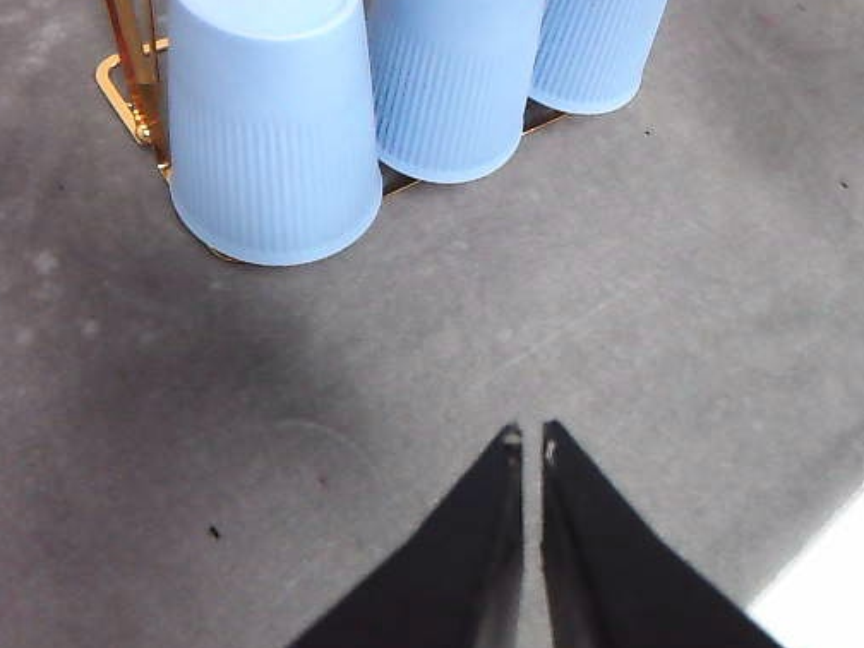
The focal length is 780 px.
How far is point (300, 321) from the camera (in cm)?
34.6
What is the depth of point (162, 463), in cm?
30.5
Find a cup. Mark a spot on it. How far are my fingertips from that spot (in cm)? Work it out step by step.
Where the fingertips would meet: pixel (538, 448), depth ≈ 12.3 cm
Cup: pixel (276, 179), depth ≈ 27.3 cm
Forward = object depth - fingertip depth = 27.3 - 12.3 = 15.0 cm
Right of the fingertips ≈ -9.0 cm
Down from the fingertips ≈ -5.9 cm
Straight-line distance = √(forward² + right² + down²) = √(15.0² + (-9.0)² + (-5.9)²) = 18.5 cm
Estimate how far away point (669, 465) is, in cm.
36.0
